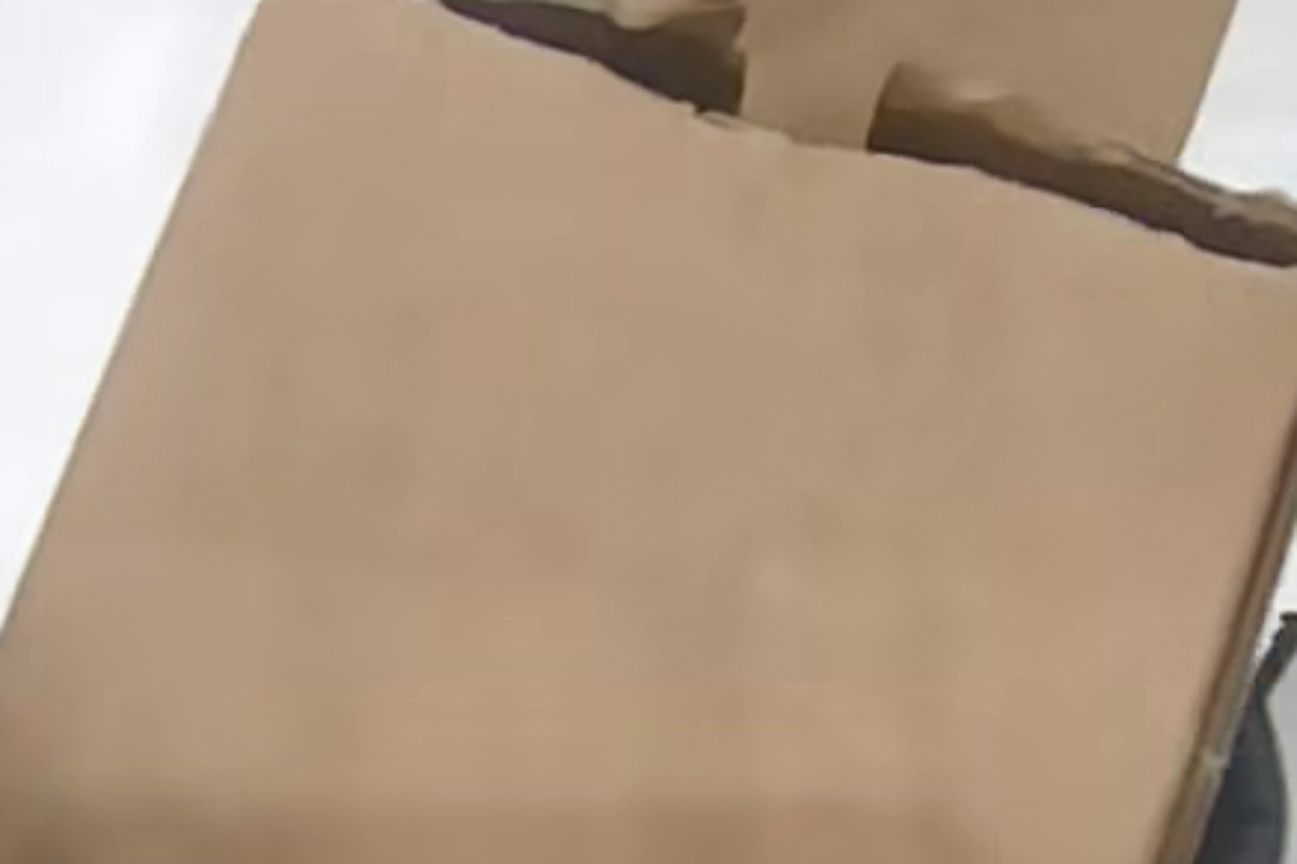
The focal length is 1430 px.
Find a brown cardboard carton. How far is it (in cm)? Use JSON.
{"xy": [621, 666], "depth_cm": 10.1}
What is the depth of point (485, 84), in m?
0.109
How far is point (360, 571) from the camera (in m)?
0.105
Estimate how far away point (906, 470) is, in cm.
10.2
